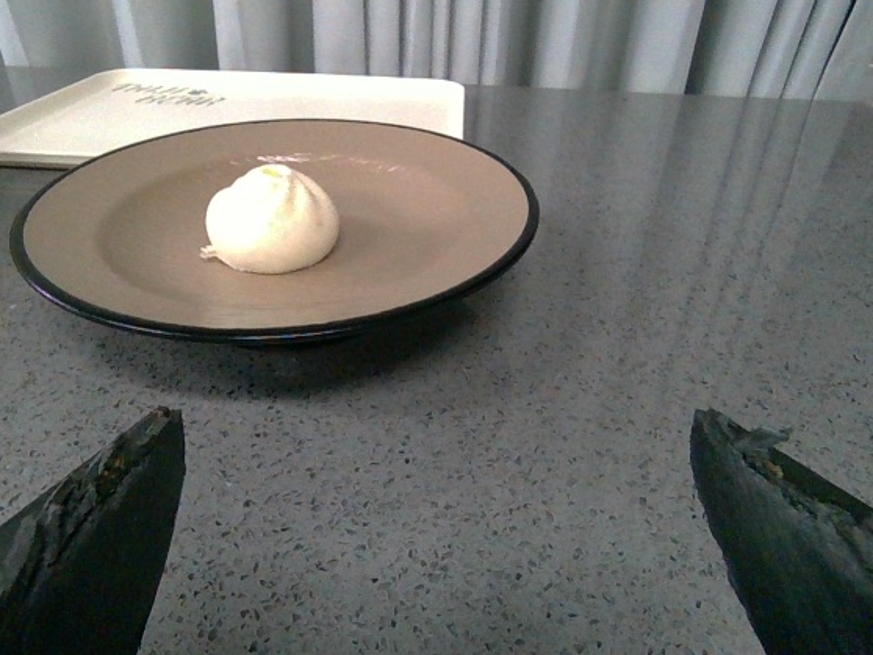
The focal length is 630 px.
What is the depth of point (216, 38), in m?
0.699
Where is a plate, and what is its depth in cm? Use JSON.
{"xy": [451, 211], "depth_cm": 30.0}
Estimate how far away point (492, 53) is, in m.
0.670
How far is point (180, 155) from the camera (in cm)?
33.8
